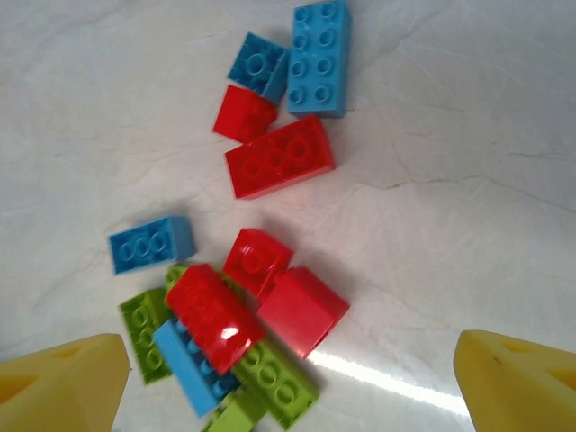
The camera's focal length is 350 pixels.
> check: width of the blue lego at (163, 240) < 13 mm?
No
> What distance is the blue brick at (322, 24) from the camera at, in millimeters? Roughly is fine. Number only.
206
> Can u tell how long the red lego at (291, 155) is
I need it in millimeters. Roughly is fine. Number only.
65
> The red lego at (291, 155) width, in millimeters? Roughly is fine. Number only.
34
> please estimate depth for the red lego at (291, 155)
I need it in millimeters. Roughly is fine. Number only.
213
> How far does the blue lego at (163, 240) lie from the point of view of this shot, in millimeters? Roughly is fine. Number only.
258
